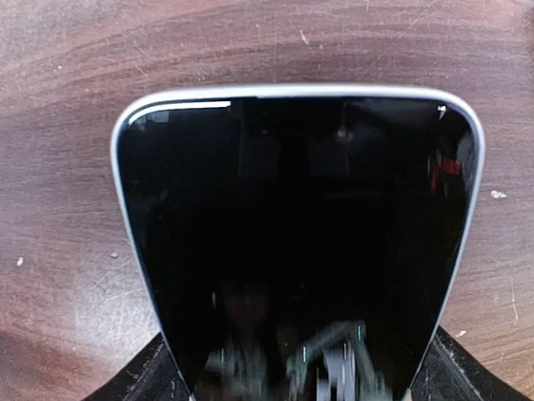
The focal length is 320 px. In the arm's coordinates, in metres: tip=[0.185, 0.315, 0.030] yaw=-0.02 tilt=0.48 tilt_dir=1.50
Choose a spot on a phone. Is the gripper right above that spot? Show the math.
Phone: pixel (297, 215)
Spot straight below the gripper: (301, 343)
Error right in the image ~ -0.002 m
Error up in the image ~ 0.044 m
Image right, in the arm's axes = (cos(yaw), sin(yaw)) = (cos(-0.02), sin(-0.02)) = (1.000, -0.020)
Image up, in the arm's axes = (-sin(yaw), cos(yaw)) = (0.020, 1.000)
Move = error right * image right + error up * image up = -0.002 * (1.000, -0.020) + 0.044 * (0.020, 1.000) = (-0.001, 0.044) m
Target = tip + move = (0.185, 0.315) + (-0.001, 0.044) = (0.184, 0.359) m
Length of the move = sqrt((-0.001)**2 + 0.044**2) = 0.044 m
Lined up (within 0.02 m)? 0.044 >= 0.02, so no
